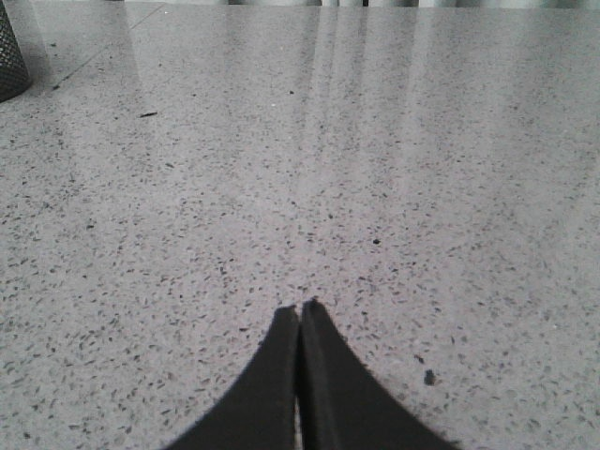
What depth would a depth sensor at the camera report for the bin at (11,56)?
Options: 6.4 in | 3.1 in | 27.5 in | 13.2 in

13.2 in

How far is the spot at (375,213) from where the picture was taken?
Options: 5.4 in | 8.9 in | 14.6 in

8.9 in

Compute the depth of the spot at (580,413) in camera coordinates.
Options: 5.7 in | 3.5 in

5.7 in

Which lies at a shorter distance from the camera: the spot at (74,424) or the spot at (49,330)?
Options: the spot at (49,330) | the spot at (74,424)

the spot at (74,424)

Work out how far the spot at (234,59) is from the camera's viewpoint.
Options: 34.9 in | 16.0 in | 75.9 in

16.0 in

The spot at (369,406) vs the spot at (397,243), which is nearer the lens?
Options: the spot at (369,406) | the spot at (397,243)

the spot at (369,406)

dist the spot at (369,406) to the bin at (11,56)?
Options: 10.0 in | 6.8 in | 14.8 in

14.8 in

